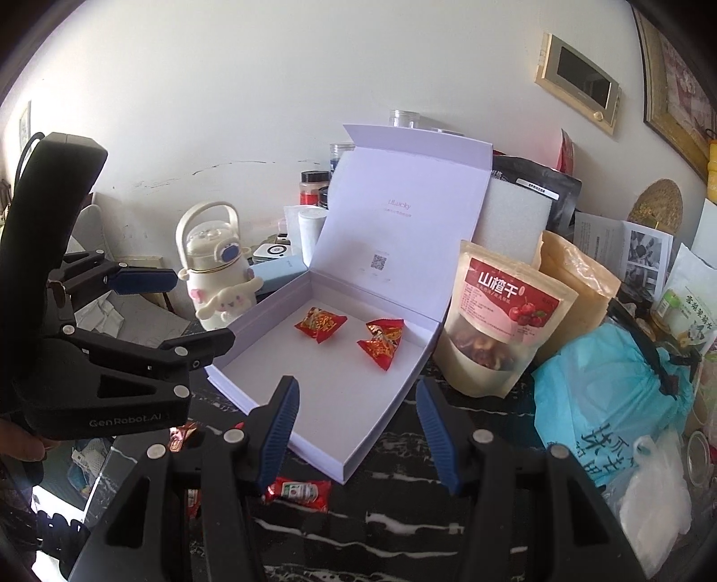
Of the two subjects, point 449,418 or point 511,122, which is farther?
point 511,122

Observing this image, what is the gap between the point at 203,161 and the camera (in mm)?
548

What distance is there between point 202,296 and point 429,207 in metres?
0.320

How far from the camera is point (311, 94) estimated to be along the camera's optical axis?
0.437 m

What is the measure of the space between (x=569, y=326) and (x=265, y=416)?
0.352 m

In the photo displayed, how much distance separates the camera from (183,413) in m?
0.097

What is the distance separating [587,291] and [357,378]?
30.8cm

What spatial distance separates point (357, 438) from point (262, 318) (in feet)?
0.683

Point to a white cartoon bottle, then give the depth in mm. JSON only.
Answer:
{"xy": [215, 268], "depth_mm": 307}

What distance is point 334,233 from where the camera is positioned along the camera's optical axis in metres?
0.405

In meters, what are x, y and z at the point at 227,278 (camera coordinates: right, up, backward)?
(-0.164, 0.040, -0.322)

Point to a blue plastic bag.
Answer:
(609, 395)

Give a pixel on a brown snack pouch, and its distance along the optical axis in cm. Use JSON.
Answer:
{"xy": [497, 321], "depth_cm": 26.5}

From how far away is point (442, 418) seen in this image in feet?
0.287

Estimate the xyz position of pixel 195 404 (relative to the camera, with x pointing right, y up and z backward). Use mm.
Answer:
(-202, -119, -289)

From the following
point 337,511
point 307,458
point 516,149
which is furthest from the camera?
point 516,149

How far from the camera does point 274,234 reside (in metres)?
0.640

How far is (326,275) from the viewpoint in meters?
0.413

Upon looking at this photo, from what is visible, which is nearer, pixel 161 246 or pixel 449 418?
pixel 449 418

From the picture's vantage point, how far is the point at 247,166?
55.0cm
